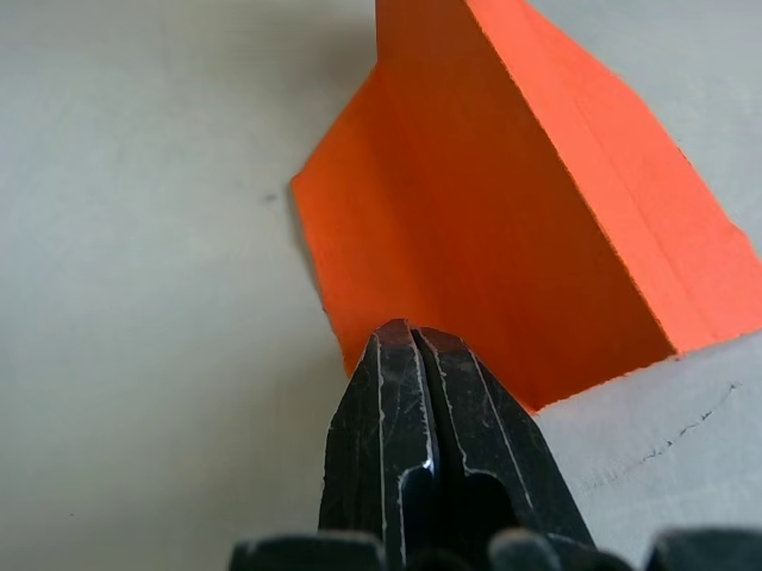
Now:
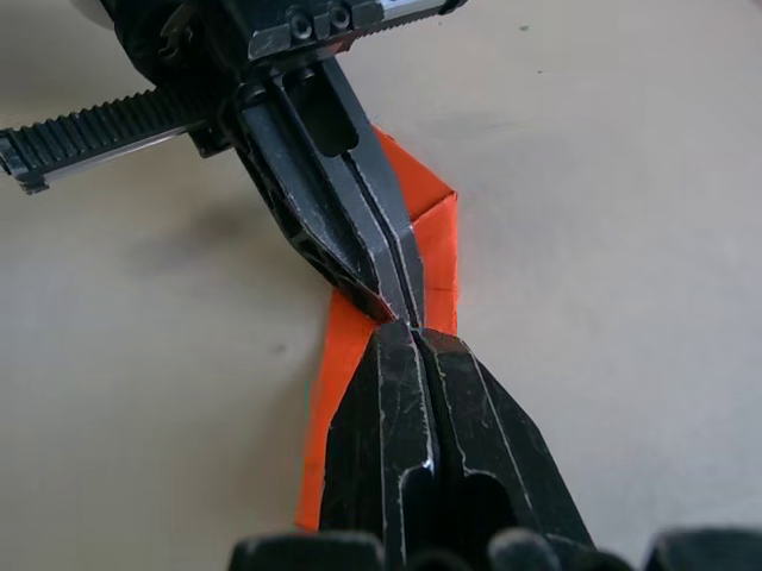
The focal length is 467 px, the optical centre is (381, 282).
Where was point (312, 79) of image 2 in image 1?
out of view
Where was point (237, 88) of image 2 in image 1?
moved
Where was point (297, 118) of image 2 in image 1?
moved
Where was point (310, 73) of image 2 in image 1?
out of view
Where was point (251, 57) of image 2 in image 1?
out of view
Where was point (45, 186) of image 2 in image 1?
out of view
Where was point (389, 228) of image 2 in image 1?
moved
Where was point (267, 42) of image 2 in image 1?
out of view
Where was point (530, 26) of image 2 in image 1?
out of view
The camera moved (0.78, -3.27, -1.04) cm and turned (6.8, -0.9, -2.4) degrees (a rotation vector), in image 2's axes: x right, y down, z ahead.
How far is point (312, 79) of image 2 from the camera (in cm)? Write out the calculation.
Same point in image 1: out of view, so can't triangulate
Depth by eye ≈ 11.5 cm
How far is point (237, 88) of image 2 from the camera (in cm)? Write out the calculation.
Same point in image 1: it moved, so can't triangulate
Depth by eye ≈ 10.5 cm
